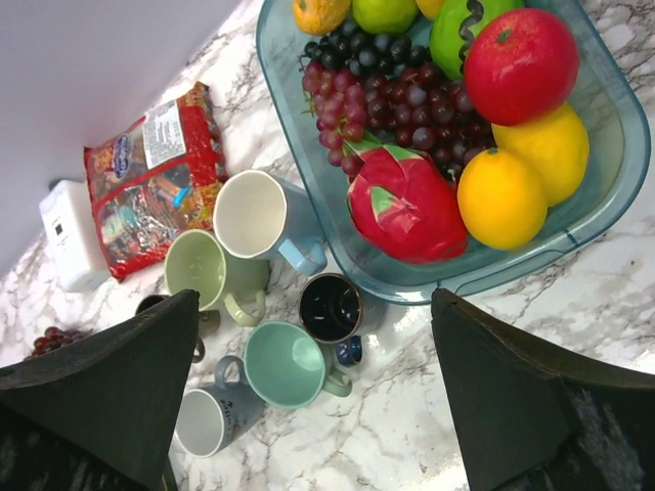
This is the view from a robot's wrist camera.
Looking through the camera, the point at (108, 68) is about 20.8 in away.
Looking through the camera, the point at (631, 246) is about 13.1 in away.
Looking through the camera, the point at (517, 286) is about 14.5 in away.
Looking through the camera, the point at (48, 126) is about 21.8 in away.
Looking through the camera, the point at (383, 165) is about 13.6 in away.
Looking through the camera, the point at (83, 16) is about 18.2 in away.
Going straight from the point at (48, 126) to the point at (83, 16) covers 6.8 in.
